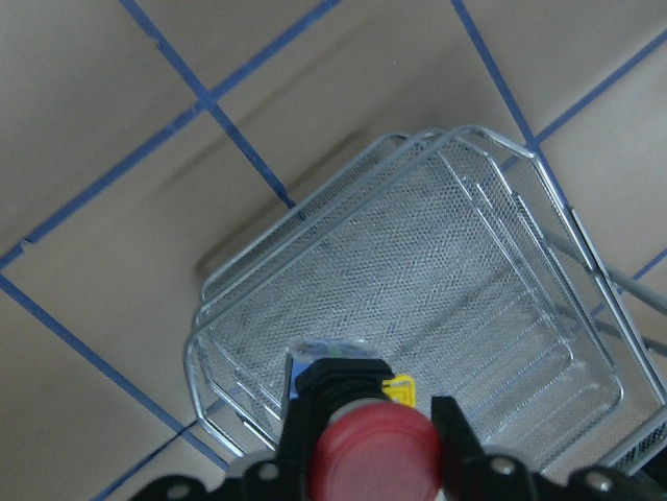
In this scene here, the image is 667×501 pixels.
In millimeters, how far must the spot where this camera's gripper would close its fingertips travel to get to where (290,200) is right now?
330

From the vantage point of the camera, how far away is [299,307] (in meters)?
0.478

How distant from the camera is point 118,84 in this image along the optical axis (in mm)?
400

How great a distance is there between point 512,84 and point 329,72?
19.1cm

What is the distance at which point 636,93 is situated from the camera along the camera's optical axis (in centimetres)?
53.0

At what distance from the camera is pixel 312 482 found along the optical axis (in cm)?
13.4

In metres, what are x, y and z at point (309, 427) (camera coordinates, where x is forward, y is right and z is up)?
(0.145, -0.008, -0.052)

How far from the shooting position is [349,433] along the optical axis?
134 mm

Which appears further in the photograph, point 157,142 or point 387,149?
point 387,149

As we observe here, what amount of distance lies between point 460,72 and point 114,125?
0.322 metres

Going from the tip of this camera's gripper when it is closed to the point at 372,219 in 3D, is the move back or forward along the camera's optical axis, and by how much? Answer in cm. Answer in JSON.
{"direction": "forward", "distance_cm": 31.0}

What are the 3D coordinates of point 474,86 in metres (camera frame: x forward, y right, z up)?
(0.481, 0.139, 0.164)

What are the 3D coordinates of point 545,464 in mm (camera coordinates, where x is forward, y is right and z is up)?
(491, 214, -216)

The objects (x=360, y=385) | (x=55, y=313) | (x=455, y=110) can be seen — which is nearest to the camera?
(x=360, y=385)

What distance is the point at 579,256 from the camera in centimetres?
35.1

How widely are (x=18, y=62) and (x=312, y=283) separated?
30.5 centimetres

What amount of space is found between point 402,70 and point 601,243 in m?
0.329

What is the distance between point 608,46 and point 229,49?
387 millimetres

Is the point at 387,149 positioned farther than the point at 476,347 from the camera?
No

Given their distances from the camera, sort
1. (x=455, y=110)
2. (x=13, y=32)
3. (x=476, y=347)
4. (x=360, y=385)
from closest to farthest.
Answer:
(x=360, y=385)
(x=13, y=32)
(x=455, y=110)
(x=476, y=347)

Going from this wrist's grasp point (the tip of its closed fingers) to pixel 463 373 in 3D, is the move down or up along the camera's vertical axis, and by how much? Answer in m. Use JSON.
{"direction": "down", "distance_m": 0.075}

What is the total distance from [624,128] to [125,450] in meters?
0.644

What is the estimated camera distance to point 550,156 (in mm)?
529

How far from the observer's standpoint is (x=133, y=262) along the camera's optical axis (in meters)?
0.448

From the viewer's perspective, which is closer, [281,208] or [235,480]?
[235,480]

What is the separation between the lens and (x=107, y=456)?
0.501m

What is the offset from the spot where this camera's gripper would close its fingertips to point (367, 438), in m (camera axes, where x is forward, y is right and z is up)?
(-0.027, -0.003, 0.006)
